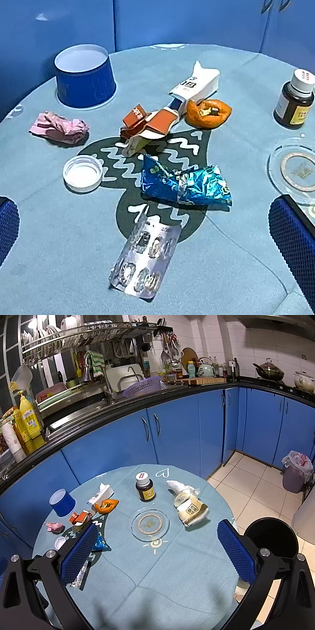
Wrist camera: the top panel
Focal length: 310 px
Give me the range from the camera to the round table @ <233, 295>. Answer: about 21.7 cm
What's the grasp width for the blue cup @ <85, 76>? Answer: about 7.2 cm
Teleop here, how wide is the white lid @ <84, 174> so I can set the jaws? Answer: about 4.2 cm
